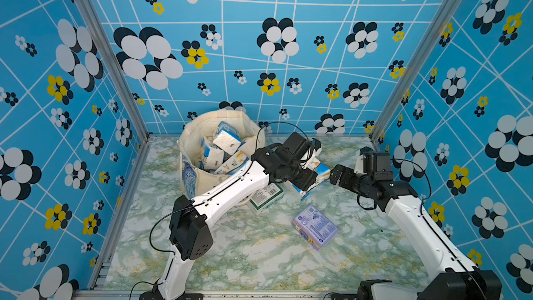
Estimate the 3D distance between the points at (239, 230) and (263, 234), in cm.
9.3
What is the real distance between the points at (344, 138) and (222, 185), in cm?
90.0
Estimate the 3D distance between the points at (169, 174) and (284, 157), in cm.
65.6
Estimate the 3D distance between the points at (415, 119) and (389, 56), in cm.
27.8
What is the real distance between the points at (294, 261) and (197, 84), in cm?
81.1
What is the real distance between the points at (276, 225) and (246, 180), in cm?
45.9
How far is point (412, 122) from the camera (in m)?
1.00
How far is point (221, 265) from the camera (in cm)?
83.7
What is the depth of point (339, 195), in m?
1.01
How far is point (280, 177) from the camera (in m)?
0.59
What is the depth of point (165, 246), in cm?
87.7
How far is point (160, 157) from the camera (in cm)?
114.5
